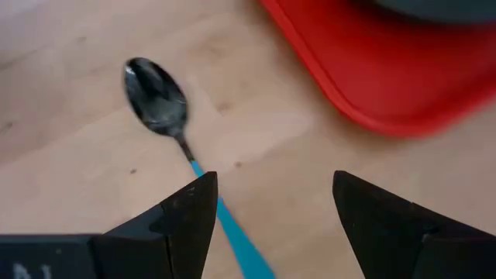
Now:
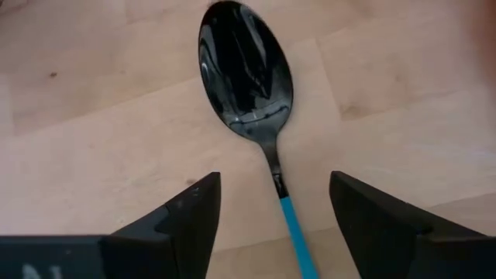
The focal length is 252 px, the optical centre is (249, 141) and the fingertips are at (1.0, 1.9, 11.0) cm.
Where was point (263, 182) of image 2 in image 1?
[180, 160]
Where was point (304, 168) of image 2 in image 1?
[203, 144]
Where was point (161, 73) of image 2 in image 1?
[98, 108]
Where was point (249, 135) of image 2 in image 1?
[165, 131]
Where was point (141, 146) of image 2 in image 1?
[93, 157]
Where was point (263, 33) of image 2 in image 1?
[159, 71]
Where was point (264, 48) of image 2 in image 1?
[161, 80]
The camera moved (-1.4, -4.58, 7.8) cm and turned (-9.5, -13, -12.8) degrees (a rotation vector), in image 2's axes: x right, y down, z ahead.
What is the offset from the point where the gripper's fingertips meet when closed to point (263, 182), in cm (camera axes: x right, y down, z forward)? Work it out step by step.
In image 1: (180, 160)
Lens distortion: small
Without the rotation = (180, 160) rotated by (9.5, 13, 12.8) degrees = (240, 109)
Disparity in y = 109 − 182 = -73 px
Pixels from centre = 109 − 141 = -32 px
Depth = (focal length × move down − pixels from centre × move ahead) ÷ disparity = (252 × (-4.58) − (-32) × 7.8) ÷ (-73) = (-1154.16 − (-249.6)) ÷ (-73) = -904.56 ÷ (-73) = 12.4 cm
Right of the camera = (x − centre x) × depth ÷ focal length = (263 − 249) × 12.4 ÷ 252 = 0.7 cm
Down from the camera = (y − centre y) × depth ÷ focal length = (182 − 141) × 12.4 ÷ 252 = 2.0 cm
From the fingertips = (right, down, depth) − fingertips = (0.7, 2.0, 12.4) − (1.0, 1.9, 11.0) = (-0.3, 0.1, 1.4) cm
Between the fingers? maybe
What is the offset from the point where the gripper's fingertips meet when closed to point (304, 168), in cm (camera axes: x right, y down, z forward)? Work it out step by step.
In image 1: (203, 144)
Lens distortion: small
Without the rotation = (203, 144) rotated by (9.5, 13, 12.8) degrees = (265, 98)
Disparity in y = 98 − 168 = -70 px
Pixels from centre = 98 − 141 = -43 px
Depth = (focal length × move down − pixels from centre × move ahead) ÷ disparity = (252 × (-4.58) − (-43) × 7.8) ÷ (-70) = (-1154.16 − (-335.4)) ÷ (-70) = -818.76 ÷ (-70) = 11.7 cm
Right of the camera = (x − centre x) × depth ÷ focal length = (304 − 249) × 11.7 ÷ 252 = 2.6 cm
Down from the camera = (y − centre y) × depth ÷ focal length = (168 − 141) × 11.7 ÷ 252 = 1.3 cm
From the fingertips = (right, down, depth) − fingertips = (2.6, 1.3, 11.7) − (1.0, 1.9, 11.0) = (1.6, -0.6, 0.7) cm
Between the fingers? maybe
